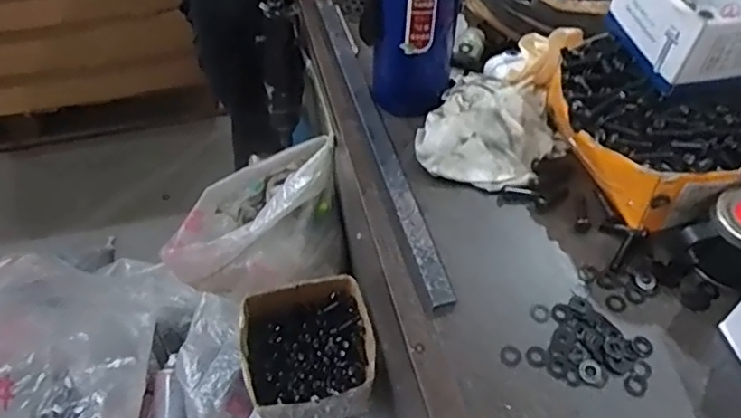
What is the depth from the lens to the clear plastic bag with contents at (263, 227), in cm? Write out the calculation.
Edges: (161, 250), (343, 250)
Real size across the view ≈ 23.9 cm
Size in the image = 343 − 161 = 182 px
Focal length ≈ 590 px
Distance = focal length × real size / size in the image = 590 × 23.9 / 182 = 77.5 cm
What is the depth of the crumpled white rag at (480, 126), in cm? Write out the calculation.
Edges: (414, 147), (565, 147)
Real size across the view ≈ 14.3 cm
Size in the image = 565 − 414 = 151 px
Distance = focal length × real size / size in the image = 590 × 14.3 / 151 = 55.9 cm
